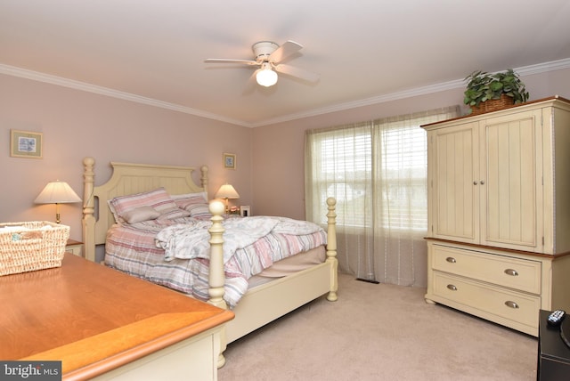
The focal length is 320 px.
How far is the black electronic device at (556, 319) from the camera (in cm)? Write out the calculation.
Edges: (547, 318), (564, 318)
Actual size ≈ 9.1 cm
Apparent size = 564 - 547 = 17 px
Depth = focal length * actual size / apparent size = 320 * 9.1 / 17 = 171.3 cm
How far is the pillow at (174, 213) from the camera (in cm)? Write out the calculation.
Edges: (158, 218), (188, 212)
Actual size ≈ 35.7 cm
Apparent size = sqrt((188 - 158)^2 + (218 - 212)^2) = 31 px
Depth = focal length * actual size / apparent size = 320 * 35.7 / 31 = 368.5 cm
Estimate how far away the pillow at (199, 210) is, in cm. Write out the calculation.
Edges: (185, 210), (208, 207)
Actual size ≈ 28.5 cm
Apparent size = sqrt((208 - 185)^2 + (210 - 207)^2) = 23 px
Depth = focal length * actual size / apparent size = 320 * 28.5 / 23 = 396.5 cm
